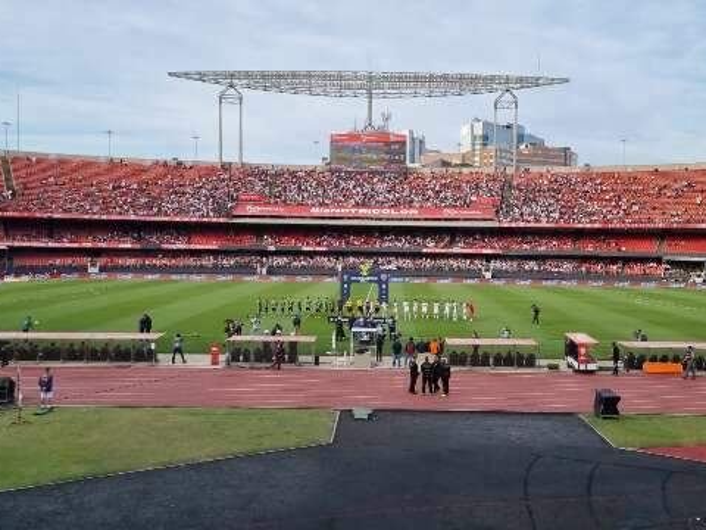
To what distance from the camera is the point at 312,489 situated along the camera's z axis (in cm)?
1600

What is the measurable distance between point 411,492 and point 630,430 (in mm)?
8367

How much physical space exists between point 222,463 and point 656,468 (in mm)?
10012

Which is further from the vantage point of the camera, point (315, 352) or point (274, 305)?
point (274, 305)

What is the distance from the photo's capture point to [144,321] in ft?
116

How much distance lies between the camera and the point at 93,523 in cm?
1417

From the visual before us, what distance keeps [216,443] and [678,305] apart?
1740 inches

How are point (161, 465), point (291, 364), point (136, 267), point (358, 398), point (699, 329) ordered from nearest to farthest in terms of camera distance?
point (161, 465) → point (358, 398) → point (291, 364) → point (699, 329) → point (136, 267)

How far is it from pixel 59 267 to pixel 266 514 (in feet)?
230

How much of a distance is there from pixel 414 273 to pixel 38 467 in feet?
208

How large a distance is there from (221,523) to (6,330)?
95.4ft

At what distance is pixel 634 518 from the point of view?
14332mm

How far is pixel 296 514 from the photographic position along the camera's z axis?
574 inches

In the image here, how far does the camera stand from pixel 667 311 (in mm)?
50495

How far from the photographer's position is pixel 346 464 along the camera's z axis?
17.7m

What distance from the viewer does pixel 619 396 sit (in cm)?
2412

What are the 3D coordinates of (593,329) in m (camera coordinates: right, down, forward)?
(13.17, 3.51, 41.70)

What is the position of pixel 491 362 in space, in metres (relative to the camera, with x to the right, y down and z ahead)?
(5.69, 4.01, 31.37)

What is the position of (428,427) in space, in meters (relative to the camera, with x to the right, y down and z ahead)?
(2.08, 4.47, 21.13)

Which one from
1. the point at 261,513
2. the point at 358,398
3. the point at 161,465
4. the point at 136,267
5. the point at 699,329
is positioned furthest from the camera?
the point at 136,267

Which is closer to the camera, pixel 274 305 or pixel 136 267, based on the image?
pixel 274 305

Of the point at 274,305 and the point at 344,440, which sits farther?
the point at 274,305

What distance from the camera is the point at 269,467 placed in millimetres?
17594
